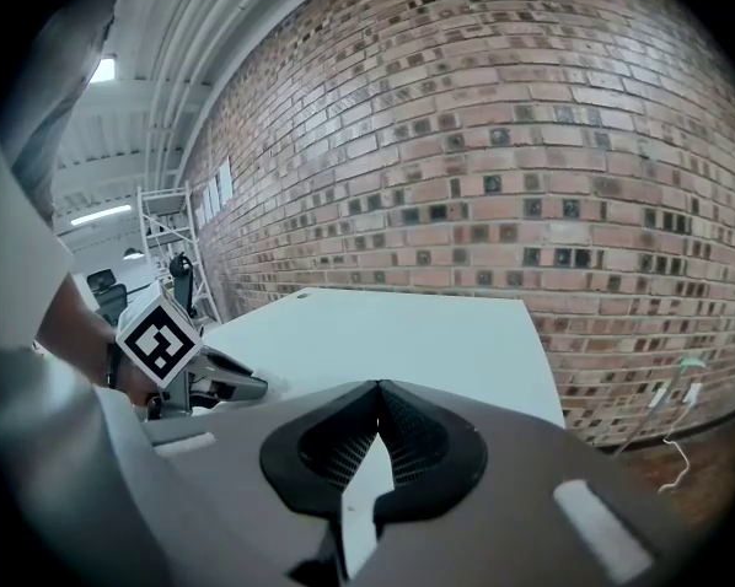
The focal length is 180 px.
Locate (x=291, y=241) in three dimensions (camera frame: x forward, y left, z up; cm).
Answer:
(79.1, 34.1, 23.3)

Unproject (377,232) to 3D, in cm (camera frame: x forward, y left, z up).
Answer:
(56.0, -3.2, 18.9)

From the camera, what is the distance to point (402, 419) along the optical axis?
82 millimetres

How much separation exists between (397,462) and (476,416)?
57 mm

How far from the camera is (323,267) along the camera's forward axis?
2.410ft

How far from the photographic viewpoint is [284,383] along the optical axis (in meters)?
0.269

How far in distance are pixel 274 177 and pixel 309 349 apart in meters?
0.802

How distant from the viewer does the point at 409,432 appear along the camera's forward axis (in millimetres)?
76

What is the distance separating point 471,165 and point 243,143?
1.183 metres

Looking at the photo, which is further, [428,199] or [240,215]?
[240,215]

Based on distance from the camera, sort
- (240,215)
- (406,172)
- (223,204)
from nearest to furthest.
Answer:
(406,172), (240,215), (223,204)

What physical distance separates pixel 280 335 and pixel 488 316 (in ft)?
1.567

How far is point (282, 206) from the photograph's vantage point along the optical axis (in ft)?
2.484

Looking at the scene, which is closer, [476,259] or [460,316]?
[460,316]

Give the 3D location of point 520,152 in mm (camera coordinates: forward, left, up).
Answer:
(286, -351, 329)

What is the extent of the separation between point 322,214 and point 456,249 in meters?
0.481

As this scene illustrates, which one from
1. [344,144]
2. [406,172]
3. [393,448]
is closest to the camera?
[393,448]

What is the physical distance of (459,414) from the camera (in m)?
0.065

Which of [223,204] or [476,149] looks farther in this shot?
[223,204]

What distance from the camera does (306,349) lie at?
1.169 ft

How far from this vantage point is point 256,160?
76.1 centimetres

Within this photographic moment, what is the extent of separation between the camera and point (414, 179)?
0.446m

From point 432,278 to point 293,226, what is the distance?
0.614 meters
